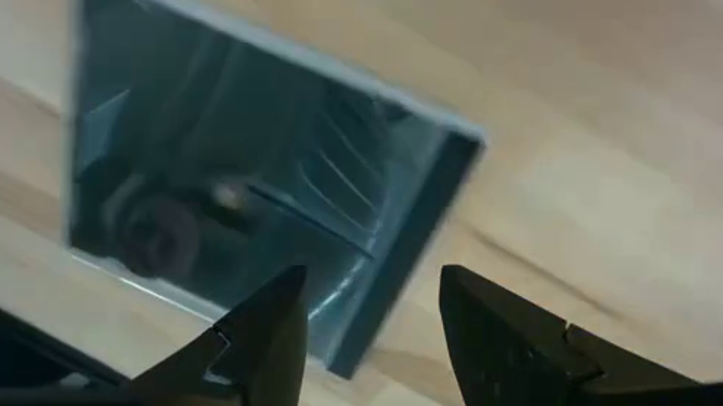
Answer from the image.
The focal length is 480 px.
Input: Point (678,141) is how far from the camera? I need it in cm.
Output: 15.0 centimeters
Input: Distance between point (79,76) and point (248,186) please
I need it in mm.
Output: 78 millimeters
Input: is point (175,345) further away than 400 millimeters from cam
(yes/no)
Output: no
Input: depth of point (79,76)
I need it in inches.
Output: 7.1 inches
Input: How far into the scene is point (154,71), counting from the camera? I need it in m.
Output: 0.172 meters
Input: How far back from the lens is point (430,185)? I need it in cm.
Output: 17.1 centimeters
